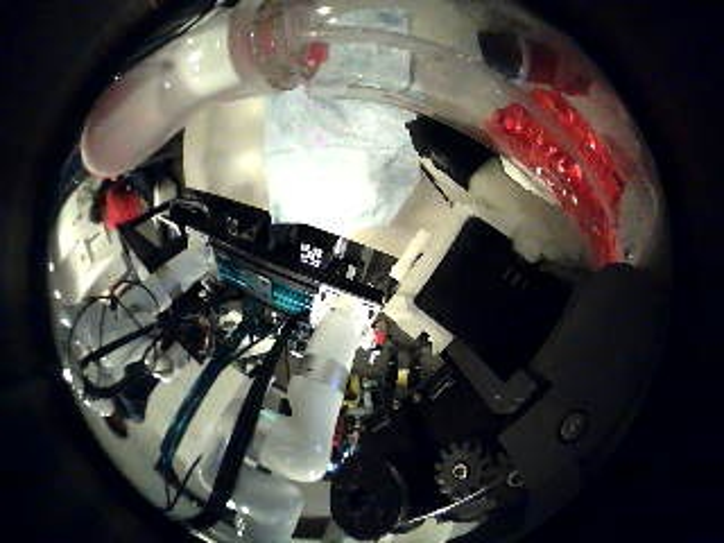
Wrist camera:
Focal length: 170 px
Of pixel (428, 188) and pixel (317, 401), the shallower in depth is pixel (317, 401).
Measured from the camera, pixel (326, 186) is 0.290 m away.
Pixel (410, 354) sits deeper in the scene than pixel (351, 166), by 1.396 m.
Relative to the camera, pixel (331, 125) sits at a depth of 0.216 m.
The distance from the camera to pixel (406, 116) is 0.191 m.
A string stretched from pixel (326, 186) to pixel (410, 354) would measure 1.830 m.
